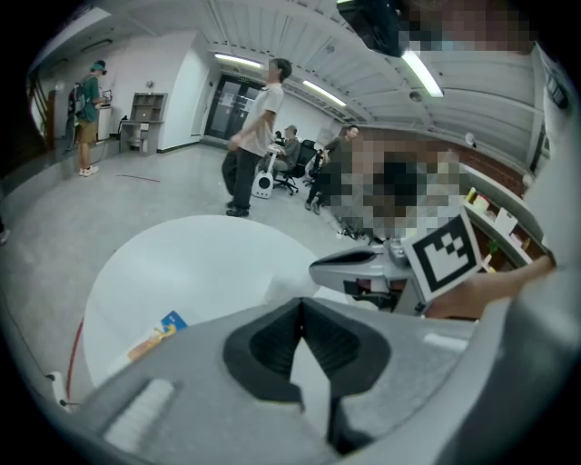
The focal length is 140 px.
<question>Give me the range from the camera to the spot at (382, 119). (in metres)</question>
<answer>Depth: 2.837 metres.</answer>
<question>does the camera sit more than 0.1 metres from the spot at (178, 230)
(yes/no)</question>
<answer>yes</answer>
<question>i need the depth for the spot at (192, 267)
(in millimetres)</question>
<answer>Its depth is about 209 millimetres.</answer>
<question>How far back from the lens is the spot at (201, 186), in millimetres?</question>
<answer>Somewhere near 1617 millimetres.</answer>
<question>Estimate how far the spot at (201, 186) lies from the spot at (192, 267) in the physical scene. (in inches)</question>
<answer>They're about 75.4 inches apart.</answer>
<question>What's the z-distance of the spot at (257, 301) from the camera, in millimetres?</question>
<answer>215 millimetres, roughly.</answer>
